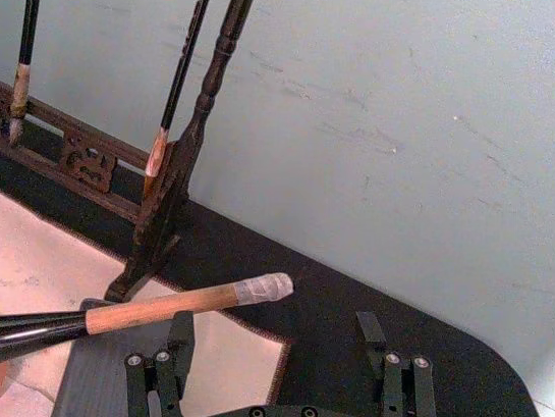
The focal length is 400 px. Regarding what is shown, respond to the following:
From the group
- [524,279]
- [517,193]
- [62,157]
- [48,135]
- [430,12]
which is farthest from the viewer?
[48,135]

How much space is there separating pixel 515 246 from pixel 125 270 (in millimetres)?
382

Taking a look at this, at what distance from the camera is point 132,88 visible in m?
0.46

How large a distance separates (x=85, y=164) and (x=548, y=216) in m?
0.43

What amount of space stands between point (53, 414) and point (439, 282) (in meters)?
0.39

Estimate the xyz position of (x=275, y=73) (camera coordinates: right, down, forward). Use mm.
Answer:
(-2, -140, 413)

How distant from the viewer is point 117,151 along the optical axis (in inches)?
11.77

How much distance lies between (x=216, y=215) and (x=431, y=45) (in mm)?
287

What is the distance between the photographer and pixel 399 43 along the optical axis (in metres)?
0.38

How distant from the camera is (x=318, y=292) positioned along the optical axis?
424 millimetres

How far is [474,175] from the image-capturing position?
0.41m

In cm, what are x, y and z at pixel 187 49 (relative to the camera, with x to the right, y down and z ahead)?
(-5.7, -10.1, 25.0)

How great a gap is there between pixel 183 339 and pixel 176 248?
10.03 inches

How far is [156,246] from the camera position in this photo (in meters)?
0.32

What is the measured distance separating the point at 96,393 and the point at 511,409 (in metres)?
0.36

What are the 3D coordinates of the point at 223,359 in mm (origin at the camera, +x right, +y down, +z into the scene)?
(-41, 113, 301)

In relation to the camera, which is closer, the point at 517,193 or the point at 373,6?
the point at 373,6

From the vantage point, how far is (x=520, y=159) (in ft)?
1.29

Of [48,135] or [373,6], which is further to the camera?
[48,135]

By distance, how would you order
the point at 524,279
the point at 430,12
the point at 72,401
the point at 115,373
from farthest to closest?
the point at 524,279
the point at 430,12
the point at 115,373
the point at 72,401

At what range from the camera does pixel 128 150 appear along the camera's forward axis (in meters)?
0.30

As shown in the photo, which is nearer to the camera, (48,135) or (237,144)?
(237,144)

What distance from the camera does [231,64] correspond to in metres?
0.42
